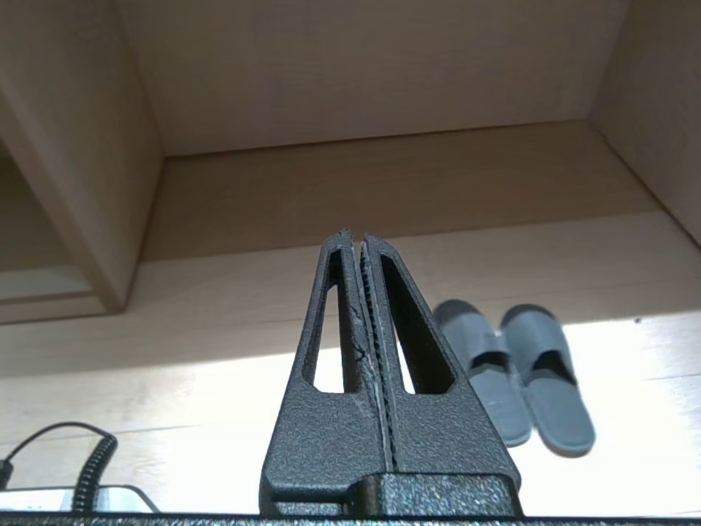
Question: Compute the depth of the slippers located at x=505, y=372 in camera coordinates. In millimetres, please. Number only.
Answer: 793

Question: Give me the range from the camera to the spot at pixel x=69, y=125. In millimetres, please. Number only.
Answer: 740

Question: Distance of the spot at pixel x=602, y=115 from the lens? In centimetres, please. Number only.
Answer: 125.2

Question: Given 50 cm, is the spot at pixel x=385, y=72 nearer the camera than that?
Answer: no

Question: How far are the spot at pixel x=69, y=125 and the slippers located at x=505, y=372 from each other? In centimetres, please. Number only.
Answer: 82.2

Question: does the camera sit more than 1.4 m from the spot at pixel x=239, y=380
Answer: no

